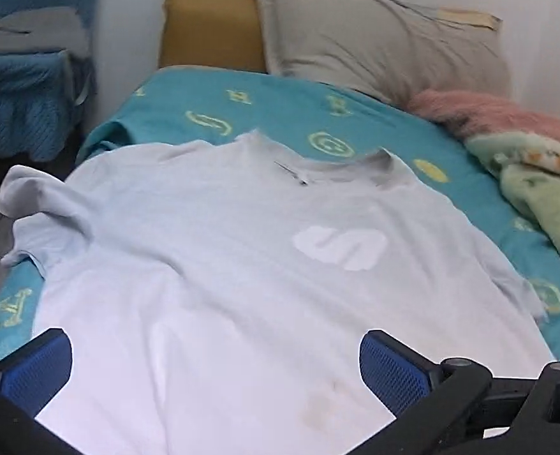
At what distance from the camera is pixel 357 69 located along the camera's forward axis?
1.056 metres

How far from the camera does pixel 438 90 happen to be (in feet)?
3.678

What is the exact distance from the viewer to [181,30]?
43.11 inches

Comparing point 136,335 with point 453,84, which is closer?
point 136,335

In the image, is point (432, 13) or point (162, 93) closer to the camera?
point (162, 93)

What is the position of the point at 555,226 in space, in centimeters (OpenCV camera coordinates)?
(45.9, -0.1, 69.3)

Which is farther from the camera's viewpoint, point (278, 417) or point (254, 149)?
point (254, 149)

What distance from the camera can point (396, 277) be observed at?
453 millimetres

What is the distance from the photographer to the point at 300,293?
0.408 m

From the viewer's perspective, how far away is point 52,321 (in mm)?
323

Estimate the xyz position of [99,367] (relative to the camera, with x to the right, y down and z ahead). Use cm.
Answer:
(-12.1, 9.7, 29.9)

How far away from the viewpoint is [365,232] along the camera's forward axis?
1.675 ft

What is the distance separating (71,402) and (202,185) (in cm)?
31.6

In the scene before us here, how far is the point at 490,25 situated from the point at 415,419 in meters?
1.422

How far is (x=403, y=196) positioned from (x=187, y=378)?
0.380 metres

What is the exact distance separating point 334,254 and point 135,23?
1.062 meters

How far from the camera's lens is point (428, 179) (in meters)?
0.807
